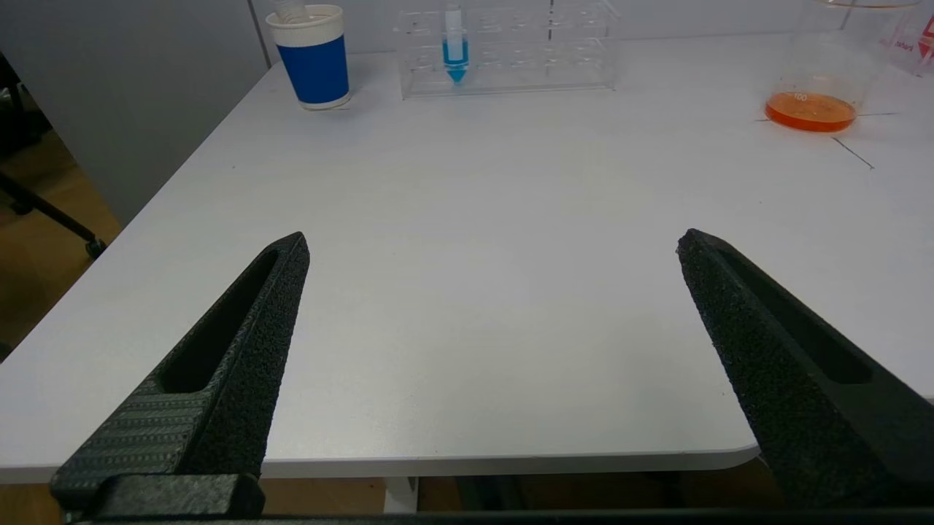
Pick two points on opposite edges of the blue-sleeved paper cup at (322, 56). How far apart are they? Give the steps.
Physical span ~ 6.6 cm
Opposite edges: (282, 60), (346, 54)
Apparent span = sqrt((346 - 282)**2 + (60 - 54)**2) = 64 px
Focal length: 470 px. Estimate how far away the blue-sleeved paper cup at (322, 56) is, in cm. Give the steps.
Depth = focal length * physical span / apparent span = 470 * 6.6 / 64 = 48.5 cm
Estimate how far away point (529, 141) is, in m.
0.442
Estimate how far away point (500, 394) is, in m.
0.241
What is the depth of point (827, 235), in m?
0.319
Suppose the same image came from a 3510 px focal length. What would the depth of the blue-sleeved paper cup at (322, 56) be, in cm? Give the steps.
Depth = focal length * physical span / apparent span = 3510 * 6.6 / 64 = 362.0 cm
